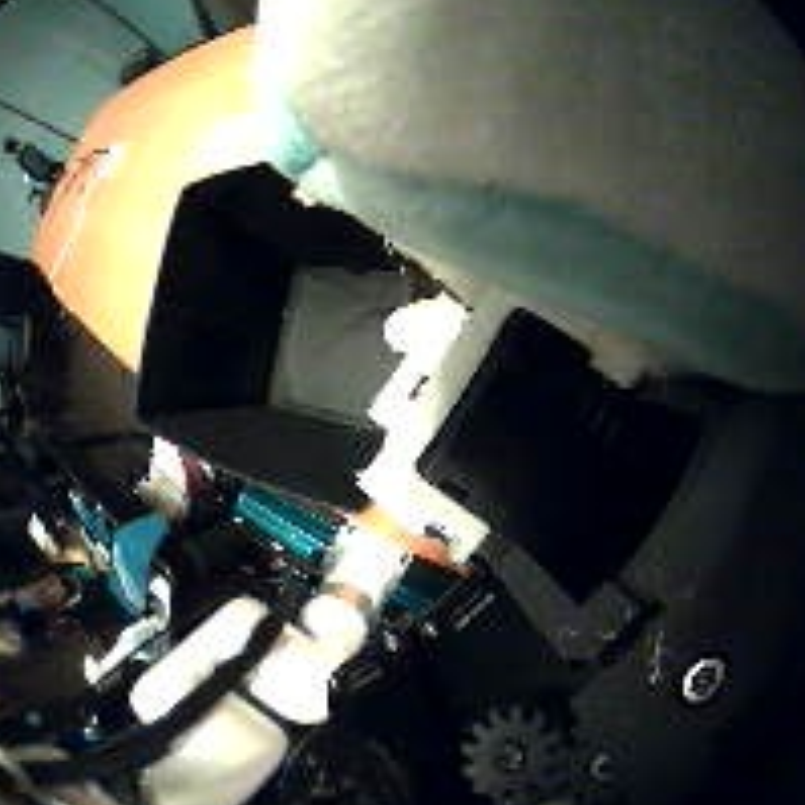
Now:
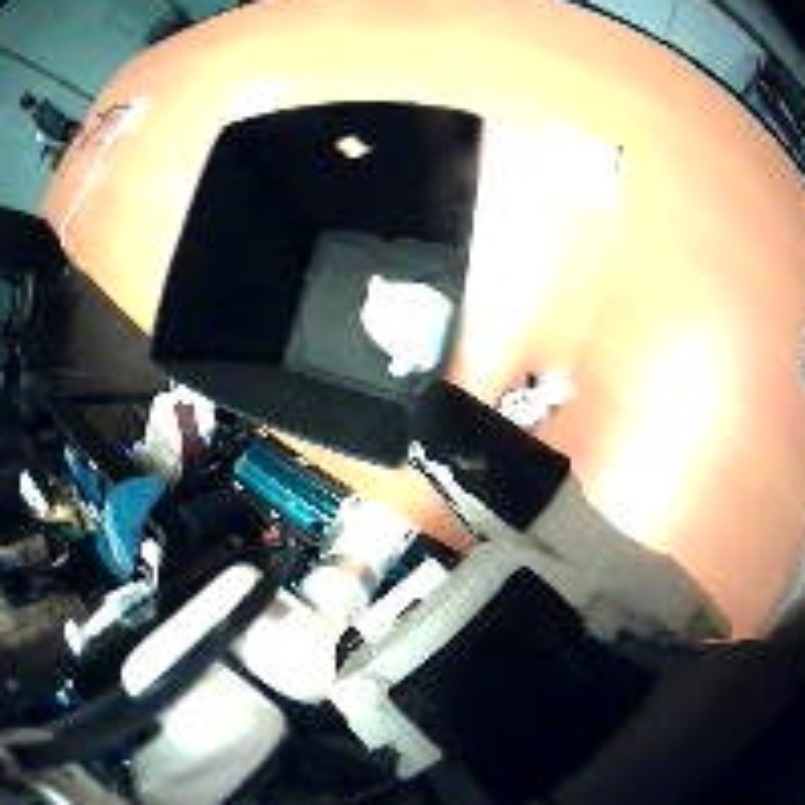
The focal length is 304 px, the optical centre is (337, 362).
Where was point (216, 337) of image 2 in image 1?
[199, 385]
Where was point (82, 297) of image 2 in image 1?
[76, 341]
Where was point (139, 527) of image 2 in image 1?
[148, 565]
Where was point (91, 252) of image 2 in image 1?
[81, 296]
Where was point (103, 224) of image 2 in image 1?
[91, 267]
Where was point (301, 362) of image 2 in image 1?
[286, 397]
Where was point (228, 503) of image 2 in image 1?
[231, 536]
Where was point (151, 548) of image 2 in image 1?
[161, 584]
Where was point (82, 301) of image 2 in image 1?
[77, 345]
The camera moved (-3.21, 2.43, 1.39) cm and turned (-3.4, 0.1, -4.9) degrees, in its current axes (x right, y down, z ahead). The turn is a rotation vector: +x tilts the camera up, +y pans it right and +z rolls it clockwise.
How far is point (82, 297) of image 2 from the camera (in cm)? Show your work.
In image 1: (76, 341)
Lens distortion: too large to triangulate
Estimated depth ≈ 247.5 cm
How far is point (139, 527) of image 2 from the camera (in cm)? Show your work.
In image 1: (148, 565)
Lens distortion: too large to triangulate
Estimated depth ≈ 53.4 cm
